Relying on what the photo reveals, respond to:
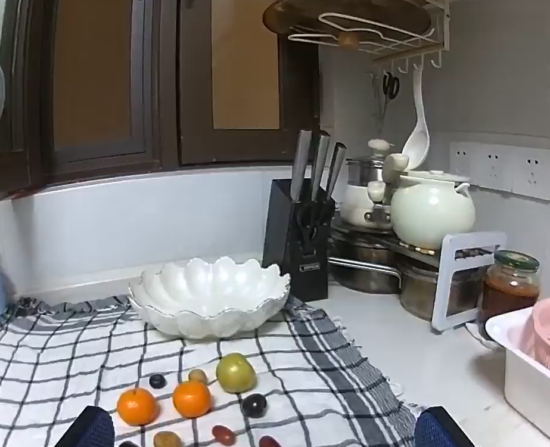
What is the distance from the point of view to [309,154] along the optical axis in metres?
0.625

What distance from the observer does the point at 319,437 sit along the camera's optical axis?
13.02 inches

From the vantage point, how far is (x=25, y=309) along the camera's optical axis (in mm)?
609

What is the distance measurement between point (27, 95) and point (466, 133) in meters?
0.895

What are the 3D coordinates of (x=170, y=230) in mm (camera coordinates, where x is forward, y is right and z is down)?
(771, -223, 12)

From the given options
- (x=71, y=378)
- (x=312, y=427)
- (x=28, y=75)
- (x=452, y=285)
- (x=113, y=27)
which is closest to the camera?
(x=312, y=427)

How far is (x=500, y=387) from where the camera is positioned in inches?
15.67

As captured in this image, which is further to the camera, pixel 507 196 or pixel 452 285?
pixel 507 196

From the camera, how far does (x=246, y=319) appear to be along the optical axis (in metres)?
0.524

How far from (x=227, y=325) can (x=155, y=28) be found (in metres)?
0.700

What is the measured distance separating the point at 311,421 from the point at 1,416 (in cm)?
39.7

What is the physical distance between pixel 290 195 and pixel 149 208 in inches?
11.82

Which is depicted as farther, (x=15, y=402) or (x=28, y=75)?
(x=28, y=75)

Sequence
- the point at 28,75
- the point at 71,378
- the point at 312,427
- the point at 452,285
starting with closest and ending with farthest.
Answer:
the point at 312,427 < the point at 71,378 < the point at 452,285 < the point at 28,75

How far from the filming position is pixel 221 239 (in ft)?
2.689

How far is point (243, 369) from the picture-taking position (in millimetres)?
406

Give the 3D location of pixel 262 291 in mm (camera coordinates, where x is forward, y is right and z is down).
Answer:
(682, -23, 128)

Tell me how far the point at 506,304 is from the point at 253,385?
1.342 ft

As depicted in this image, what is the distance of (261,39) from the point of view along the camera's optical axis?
861 mm

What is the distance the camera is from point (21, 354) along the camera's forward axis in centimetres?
47.9

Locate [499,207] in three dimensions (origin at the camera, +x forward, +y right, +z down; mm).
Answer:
(626, 435, -51)

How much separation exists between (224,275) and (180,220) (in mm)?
158

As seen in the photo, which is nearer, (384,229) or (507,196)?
(507,196)
